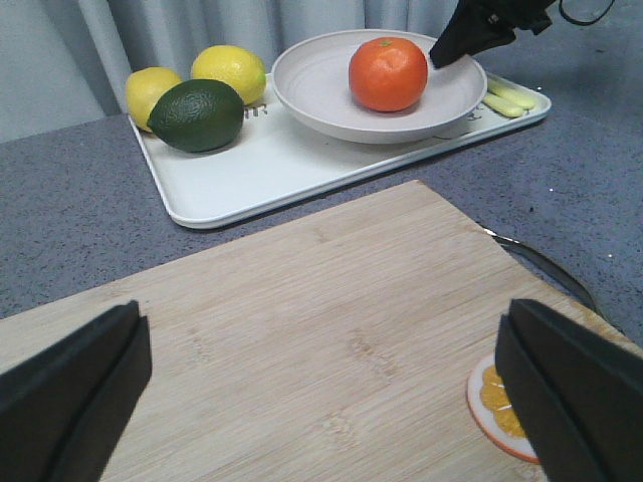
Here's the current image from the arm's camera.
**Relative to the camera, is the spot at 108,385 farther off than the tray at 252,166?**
No

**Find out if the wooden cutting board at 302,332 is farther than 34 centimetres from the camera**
No

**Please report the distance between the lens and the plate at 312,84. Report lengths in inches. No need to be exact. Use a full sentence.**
Relative to the camera, the plate at 312,84 sits at a depth of 20 inches.

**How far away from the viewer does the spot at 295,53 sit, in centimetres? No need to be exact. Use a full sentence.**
Measured from the camera, the spot at 295,53 is 50 centimetres away.

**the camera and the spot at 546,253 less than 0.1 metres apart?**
No

